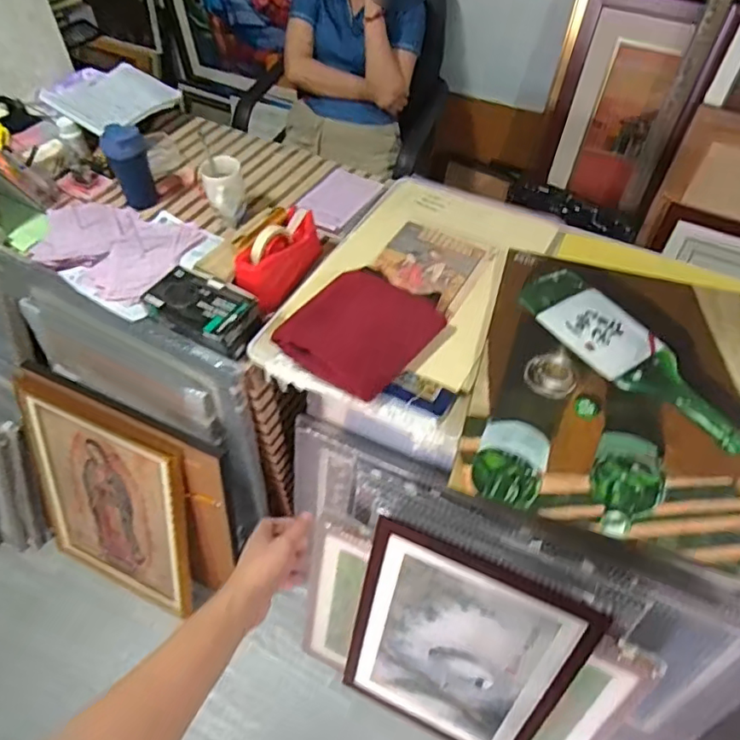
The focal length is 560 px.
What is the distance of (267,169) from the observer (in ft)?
4.275

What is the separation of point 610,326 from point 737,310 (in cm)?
21.5

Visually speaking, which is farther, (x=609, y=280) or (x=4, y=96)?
(x=4, y=96)

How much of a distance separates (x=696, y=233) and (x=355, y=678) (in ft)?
4.689

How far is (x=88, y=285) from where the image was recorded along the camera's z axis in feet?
3.489

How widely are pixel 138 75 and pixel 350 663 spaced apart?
4.943 ft

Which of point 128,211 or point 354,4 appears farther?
point 354,4

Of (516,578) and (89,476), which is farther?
(89,476)

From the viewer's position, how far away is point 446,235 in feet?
3.600

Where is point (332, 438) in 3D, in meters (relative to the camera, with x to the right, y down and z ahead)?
(-0.073, 0.135, 1.104)

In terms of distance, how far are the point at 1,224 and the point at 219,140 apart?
19.70 inches

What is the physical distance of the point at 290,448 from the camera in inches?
47.66

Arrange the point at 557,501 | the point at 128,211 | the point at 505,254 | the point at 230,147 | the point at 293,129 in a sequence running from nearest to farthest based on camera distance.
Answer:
the point at 557,501
the point at 505,254
the point at 128,211
the point at 230,147
the point at 293,129

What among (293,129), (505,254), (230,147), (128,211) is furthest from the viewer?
(293,129)

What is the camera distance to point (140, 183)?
1.218 meters

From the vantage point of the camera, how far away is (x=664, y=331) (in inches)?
36.65

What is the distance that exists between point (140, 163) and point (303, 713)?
126.5 centimetres

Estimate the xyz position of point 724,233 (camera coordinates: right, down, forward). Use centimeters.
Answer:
(94.8, -36.6, 150.6)

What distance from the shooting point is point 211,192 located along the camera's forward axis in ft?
3.623

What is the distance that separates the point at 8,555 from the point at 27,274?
832mm

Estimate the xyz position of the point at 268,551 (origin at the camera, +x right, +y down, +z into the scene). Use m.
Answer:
(-0.102, 0.184, 0.570)

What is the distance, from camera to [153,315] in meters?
0.981

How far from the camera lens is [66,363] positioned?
1.262m
